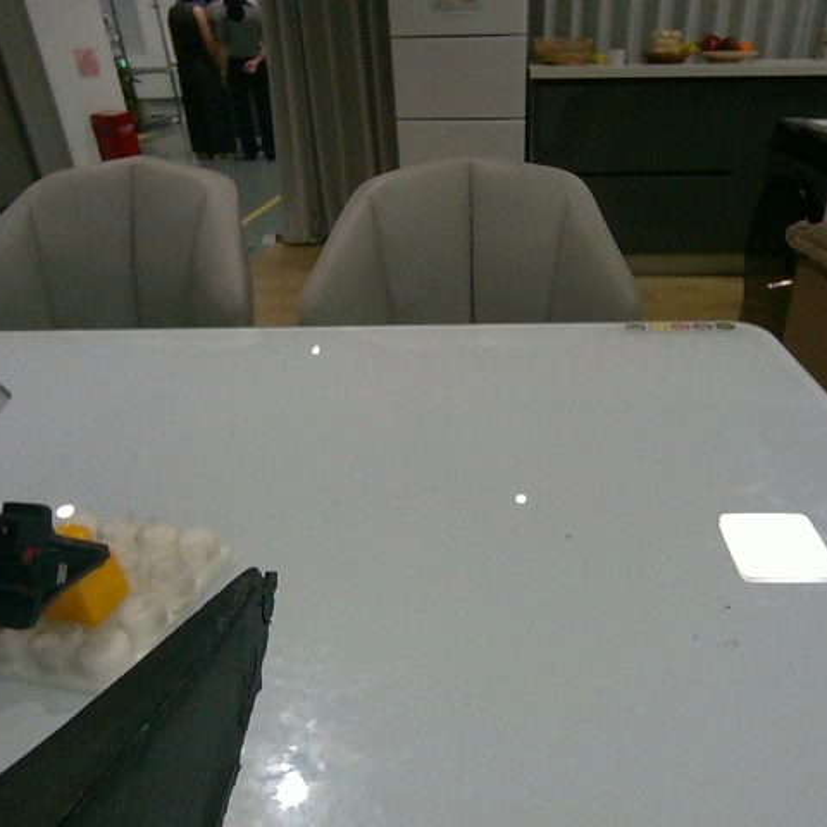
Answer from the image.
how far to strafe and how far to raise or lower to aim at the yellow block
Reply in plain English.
Go 23.1 cm to the left and 22.4 cm down.
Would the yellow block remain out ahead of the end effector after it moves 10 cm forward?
yes
